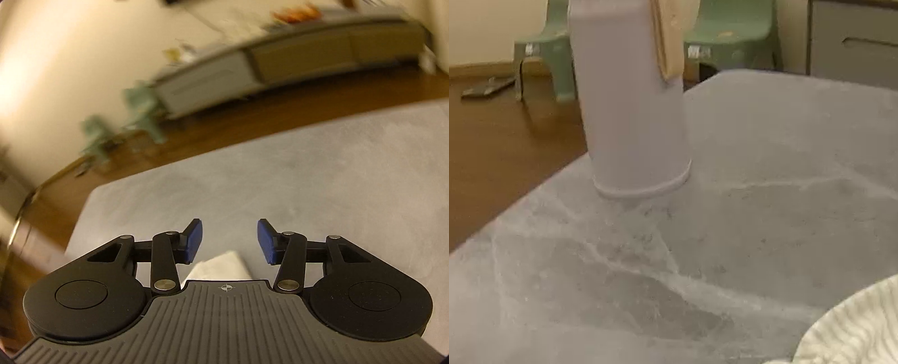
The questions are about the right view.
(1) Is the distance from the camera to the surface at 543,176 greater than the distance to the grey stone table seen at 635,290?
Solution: Yep
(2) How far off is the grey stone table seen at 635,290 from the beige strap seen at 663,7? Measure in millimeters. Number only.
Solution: 150
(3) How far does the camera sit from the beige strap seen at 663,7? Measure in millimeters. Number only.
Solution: 264
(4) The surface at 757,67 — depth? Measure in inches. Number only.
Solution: 63.6
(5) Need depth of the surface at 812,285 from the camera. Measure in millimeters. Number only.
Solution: 224
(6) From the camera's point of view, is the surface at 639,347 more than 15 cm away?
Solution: Yep
